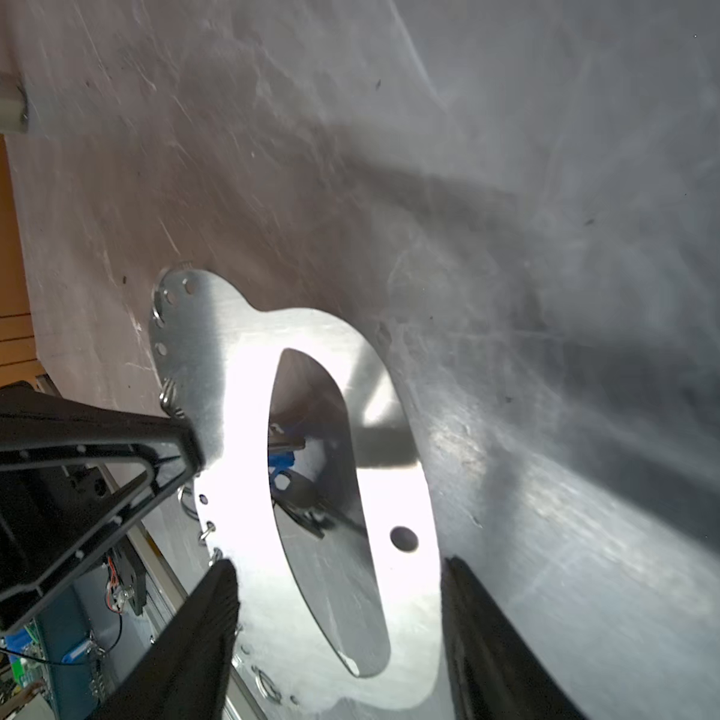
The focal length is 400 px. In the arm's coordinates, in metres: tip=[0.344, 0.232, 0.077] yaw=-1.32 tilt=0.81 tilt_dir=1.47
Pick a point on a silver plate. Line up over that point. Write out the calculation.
Silver plate: at (221, 343)
Spot straight below the gripper: (398, 526)
Error right in the picture ≈ -0.052 m
Error up in the picture ≈ 0.045 m
Picture right, in the arm's axes = (cos(yaw), sin(yaw)) = (cos(-1.32), sin(-1.32)) = (0.248, -0.969)
Picture up, in the arm's axes = (-sin(yaw), cos(yaw)) = (0.969, 0.248)
Move = error right · picture right + error up · picture up = -0.052 · (0.248, -0.969) + 0.045 · (0.969, 0.248) = (0.031, 0.062) m
Target = tip + move = (0.344, 0.232) + (0.031, 0.062) = (0.375, 0.294) m
Length of the move = √(0.031² + 0.062²) = 0.069 m
Lined up before the move (within 0.02 m)? 0.069 ≥ 0.02, so no
